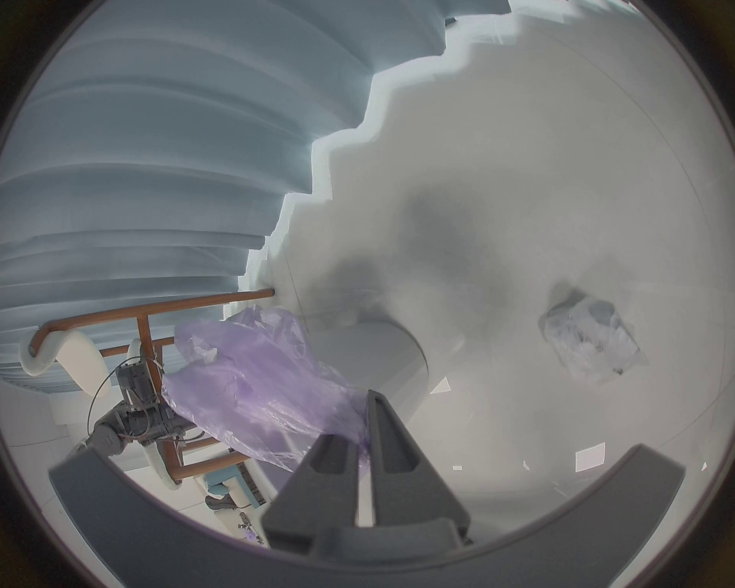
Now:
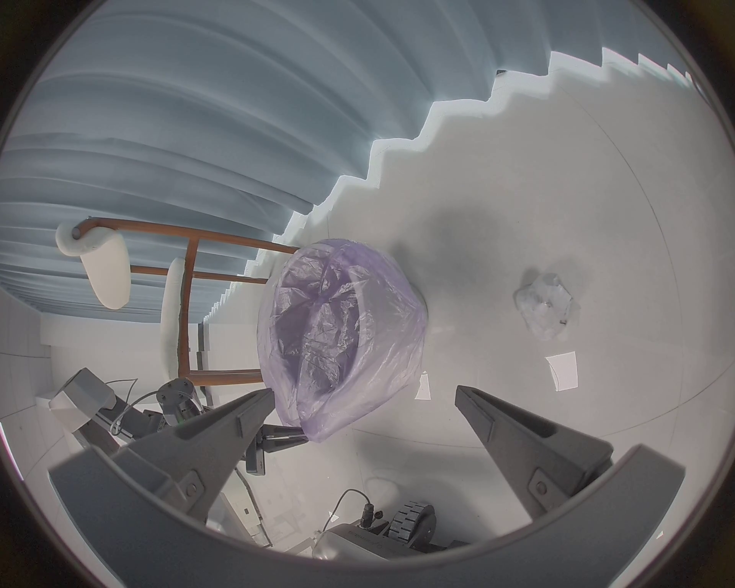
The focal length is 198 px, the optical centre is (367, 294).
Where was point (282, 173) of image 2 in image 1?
[214, 213]
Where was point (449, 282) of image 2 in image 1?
[446, 316]
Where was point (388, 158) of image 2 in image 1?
[334, 159]
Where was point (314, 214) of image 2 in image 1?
[269, 246]
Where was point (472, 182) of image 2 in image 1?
[450, 166]
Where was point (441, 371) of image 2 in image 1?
[454, 424]
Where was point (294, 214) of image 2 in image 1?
[249, 251]
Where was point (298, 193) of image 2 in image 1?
[242, 230]
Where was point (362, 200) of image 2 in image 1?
[315, 220]
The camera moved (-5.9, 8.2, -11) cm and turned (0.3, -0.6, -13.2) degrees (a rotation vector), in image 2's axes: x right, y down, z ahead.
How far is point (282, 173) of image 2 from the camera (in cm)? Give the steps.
In image 1: (214, 213)
Lens distortion: too large to triangulate
Estimated depth ≈ 48.8 cm
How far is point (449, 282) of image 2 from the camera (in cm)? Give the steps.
In image 1: (446, 316)
Lens distortion: small
With the camera's turn undone = (446, 316) rotated by (-0.3, 0.6, 13.2) degrees = (441, 335)
Shift in y = 335 − 282 = 53 px
Pixels from centre = 335 − 294 = 41 px
Depth = (focal length × move down − pixels from centre × move ahead) / shift = (198 × 8.2 − 41 × (-11)) / 53 = (1623.6 − (-451)) / 53 = 2074.6 / 53 = 39.1 cm
